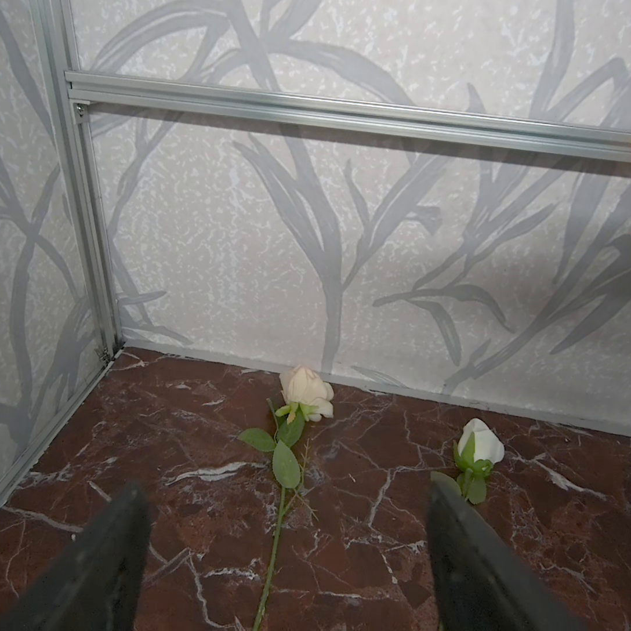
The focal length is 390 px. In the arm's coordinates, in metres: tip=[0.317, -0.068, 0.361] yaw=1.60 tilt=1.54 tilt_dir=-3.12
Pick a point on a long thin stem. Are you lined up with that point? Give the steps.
Long thin stem: pixel (282, 508)
Going straight down, the gripper lands: below the image
Gap right in the image ≈ 0.037 m
Gap up in the image ≈ 0.224 m
Image right, in the arm's axes = (cos(yaw), sin(yaw)) = (cos(1.60), sin(1.60)) = (-0.029, 1.000)
Image up, in the arm's axes = (-sin(yaw), cos(yaw)) = (-1.000, -0.029)
Move = gap right × image right + gap up × image up = 0.037 × (-0.029, 1.000) + 0.224 × (-1.000, -0.029) = (-0.225, 0.031) m
New position = tip + move = (0.317, -0.068) + (-0.225, 0.031) = (0.092, -0.037) m
Length of the move = √((-0.225)² + 0.031²) = 0.227 m
Lined up (within 0.02 m)? 0.227 ≥ 0.02, so no
